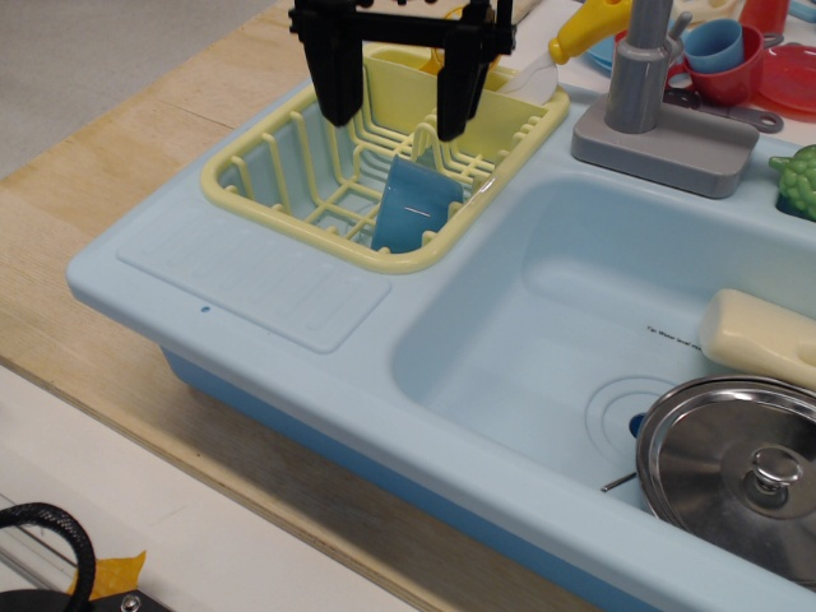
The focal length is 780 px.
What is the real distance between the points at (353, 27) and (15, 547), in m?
0.245
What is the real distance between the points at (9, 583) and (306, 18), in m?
0.247
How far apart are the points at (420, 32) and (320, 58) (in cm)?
4.7
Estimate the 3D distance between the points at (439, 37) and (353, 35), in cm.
4.1
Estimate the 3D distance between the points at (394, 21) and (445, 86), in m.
0.037
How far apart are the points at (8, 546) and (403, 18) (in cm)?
25.7
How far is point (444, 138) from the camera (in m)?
0.345
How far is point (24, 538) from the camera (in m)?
0.263
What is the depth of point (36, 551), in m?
0.260
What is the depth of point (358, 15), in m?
0.342
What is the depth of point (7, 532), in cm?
26.5
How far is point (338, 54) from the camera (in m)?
0.349
